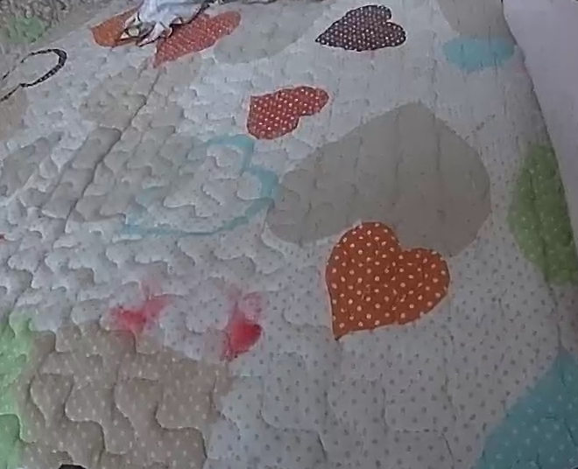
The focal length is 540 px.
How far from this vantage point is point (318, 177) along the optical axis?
289 mm

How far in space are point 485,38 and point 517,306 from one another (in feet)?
0.800

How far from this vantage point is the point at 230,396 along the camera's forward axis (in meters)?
0.194

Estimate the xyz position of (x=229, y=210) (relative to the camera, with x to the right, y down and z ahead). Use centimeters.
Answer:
(-3.1, -1.3, 28.6)

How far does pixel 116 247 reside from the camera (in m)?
0.285

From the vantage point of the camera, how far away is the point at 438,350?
0.628 feet

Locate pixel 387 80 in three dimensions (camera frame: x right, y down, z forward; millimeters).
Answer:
(64, -105, 349)

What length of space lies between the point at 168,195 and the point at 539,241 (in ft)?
0.668

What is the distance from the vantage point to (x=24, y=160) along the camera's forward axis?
15.23 inches

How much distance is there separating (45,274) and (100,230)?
0.136ft

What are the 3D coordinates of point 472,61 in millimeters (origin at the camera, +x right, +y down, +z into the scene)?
(122, -121, 340)

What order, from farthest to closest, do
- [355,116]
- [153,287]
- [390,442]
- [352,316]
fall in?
1. [355,116]
2. [153,287]
3. [352,316]
4. [390,442]

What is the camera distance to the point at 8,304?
0.264 metres

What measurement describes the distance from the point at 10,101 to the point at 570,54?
0.482 m

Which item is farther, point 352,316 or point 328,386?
point 352,316

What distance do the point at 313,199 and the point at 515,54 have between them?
18.6cm

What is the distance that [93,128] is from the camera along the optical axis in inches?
15.11

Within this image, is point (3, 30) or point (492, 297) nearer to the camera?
point (492, 297)

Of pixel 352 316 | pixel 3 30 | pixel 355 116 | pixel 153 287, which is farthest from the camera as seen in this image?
pixel 3 30

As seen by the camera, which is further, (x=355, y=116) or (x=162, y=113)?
(x=162, y=113)

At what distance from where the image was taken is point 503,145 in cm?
27.1

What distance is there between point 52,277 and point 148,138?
13.1cm

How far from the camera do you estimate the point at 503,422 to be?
16.3 cm
